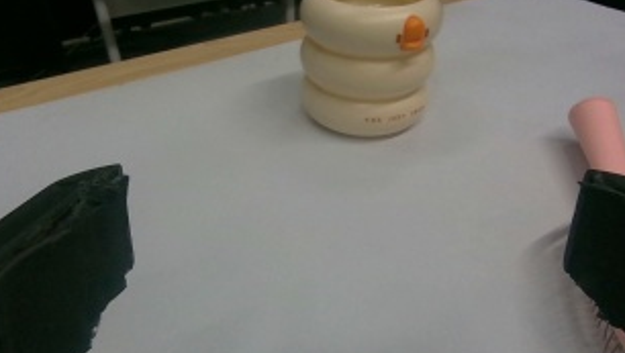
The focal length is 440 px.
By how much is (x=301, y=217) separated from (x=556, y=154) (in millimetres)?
201

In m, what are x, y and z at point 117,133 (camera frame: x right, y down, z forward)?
(-0.152, -0.033, 0.340)

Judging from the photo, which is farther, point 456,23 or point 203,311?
point 456,23

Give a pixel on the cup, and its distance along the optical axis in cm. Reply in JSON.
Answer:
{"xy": [368, 49], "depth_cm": 29.0}

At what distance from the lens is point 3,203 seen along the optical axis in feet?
0.907

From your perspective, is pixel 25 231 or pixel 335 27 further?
pixel 335 27

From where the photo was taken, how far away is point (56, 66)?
161.7 centimetres

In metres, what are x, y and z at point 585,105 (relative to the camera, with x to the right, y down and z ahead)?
(0.196, -0.052, 0.319)

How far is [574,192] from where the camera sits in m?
0.296

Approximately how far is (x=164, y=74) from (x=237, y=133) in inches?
5.14

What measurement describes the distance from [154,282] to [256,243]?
0.192 ft

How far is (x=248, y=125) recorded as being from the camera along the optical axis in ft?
1.155

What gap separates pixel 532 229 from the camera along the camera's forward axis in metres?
0.269

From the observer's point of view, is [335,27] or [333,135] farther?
[333,135]

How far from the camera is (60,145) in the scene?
1.069 ft

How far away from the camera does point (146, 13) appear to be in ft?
5.417

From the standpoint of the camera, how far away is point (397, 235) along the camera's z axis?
0.865 ft

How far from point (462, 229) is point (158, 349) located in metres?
0.180

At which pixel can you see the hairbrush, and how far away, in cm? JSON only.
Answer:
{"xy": [601, 139], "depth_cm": 29.2}
